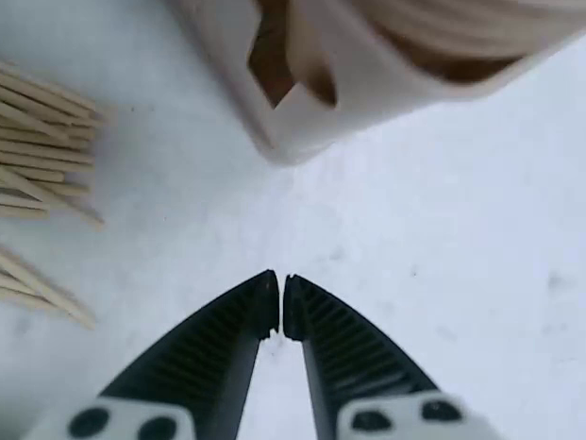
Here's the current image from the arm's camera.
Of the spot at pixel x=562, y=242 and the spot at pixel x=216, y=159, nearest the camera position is the spot at pixel x=216, y=159.
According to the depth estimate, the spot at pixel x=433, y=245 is 25.6cm from the camera.
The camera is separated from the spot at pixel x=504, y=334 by 26.6cm.
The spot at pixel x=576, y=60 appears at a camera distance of 28.0cm.
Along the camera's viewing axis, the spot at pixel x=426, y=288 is 25.5cm out.
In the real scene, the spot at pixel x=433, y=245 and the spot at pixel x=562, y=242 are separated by 9.3cm, point to point.
